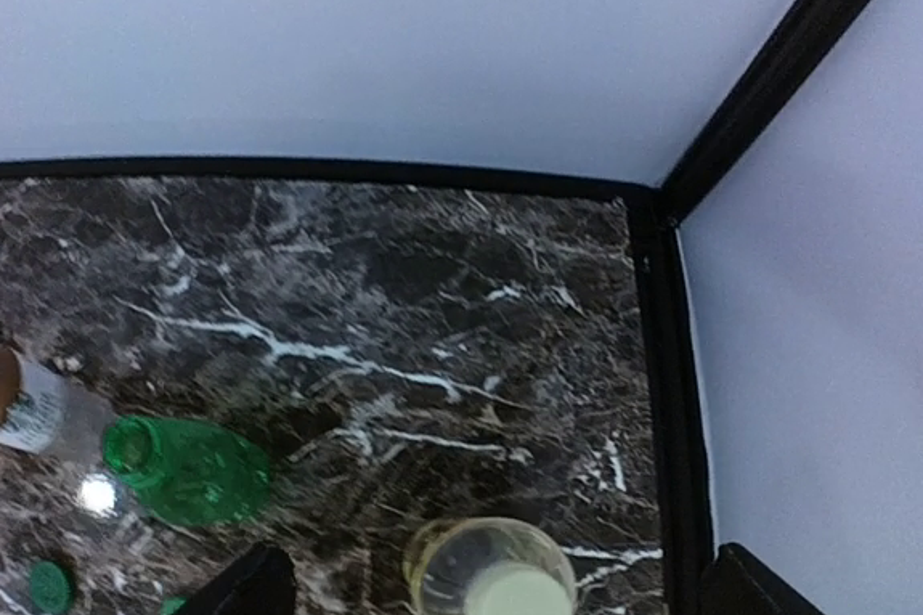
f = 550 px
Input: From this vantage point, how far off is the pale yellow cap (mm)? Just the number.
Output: 149
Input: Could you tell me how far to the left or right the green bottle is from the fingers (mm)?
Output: left by 144
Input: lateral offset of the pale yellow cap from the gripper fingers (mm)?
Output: right by 6
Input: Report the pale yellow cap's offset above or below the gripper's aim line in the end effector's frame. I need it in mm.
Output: down by 62
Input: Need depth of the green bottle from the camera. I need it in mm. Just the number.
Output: 227
